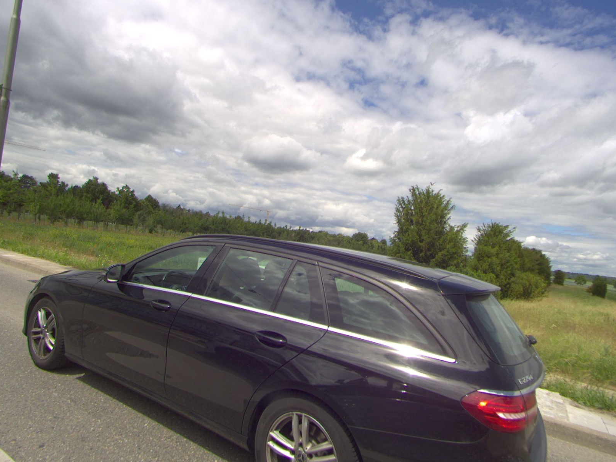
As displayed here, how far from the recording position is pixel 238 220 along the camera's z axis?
76781 mm

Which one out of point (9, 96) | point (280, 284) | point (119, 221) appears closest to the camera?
point (280, 284)

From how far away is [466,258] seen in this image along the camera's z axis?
62.3 ft

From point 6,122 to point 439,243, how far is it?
17026 mm

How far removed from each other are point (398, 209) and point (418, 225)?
1216mm

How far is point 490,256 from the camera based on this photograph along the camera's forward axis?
26525 mm

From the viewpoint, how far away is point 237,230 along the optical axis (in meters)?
76.9

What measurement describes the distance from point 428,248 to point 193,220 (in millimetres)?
62179

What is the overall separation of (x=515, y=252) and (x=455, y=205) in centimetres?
2279

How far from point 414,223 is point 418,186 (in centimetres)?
163

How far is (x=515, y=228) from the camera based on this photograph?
96.0ft

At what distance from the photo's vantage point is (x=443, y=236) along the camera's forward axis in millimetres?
16245

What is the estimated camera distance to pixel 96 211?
161ft

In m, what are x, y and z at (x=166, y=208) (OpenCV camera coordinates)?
(-23.59, -3.60, 63.37)

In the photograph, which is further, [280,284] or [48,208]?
[48,208]

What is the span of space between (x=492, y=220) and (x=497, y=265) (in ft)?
15.9

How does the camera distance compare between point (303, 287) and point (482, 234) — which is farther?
point (482, 234)

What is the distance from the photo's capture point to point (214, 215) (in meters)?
75.8

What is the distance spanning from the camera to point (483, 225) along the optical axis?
29.2 m

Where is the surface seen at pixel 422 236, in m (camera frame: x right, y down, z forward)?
(4.67, 0.20, 15.49)

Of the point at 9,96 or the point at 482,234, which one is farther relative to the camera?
the point at 482,234

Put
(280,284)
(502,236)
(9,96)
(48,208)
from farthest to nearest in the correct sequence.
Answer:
(48,208) > (502,236) > (9,96) > (280,284)

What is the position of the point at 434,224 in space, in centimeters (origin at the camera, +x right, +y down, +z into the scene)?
(509, -24, 1531)
